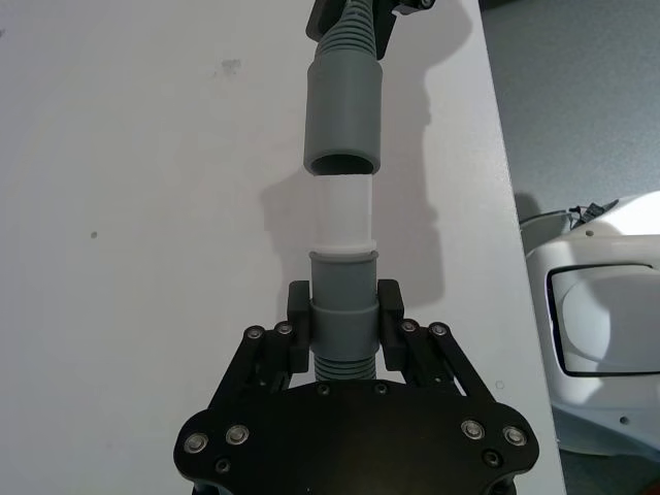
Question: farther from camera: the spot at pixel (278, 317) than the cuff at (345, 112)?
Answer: Yes.

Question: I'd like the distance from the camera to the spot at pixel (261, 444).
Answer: ~9.8 cm.

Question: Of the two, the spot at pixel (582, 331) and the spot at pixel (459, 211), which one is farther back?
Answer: The spot at pixel (582, 331).

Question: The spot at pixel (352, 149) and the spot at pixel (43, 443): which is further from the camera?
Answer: The spot at pixel (43, 443).

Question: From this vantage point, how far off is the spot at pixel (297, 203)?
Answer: ~29.3 cm.

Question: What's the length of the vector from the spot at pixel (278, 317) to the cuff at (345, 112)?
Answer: ~15.1 cm.

